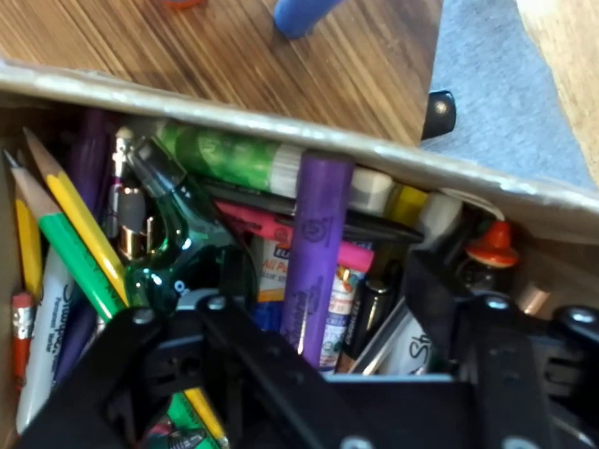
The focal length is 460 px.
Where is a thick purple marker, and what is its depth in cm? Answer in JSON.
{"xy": [325, 167], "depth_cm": 14.8}
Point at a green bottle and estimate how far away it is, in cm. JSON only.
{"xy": [200, 259], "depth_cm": 15.9}
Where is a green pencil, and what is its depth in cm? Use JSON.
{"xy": [56, 228], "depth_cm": 15.7}
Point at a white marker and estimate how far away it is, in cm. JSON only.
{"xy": [58, 282], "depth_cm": 17.5}
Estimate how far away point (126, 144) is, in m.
0.171
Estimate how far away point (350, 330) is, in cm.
18.8
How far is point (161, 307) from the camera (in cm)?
15.7
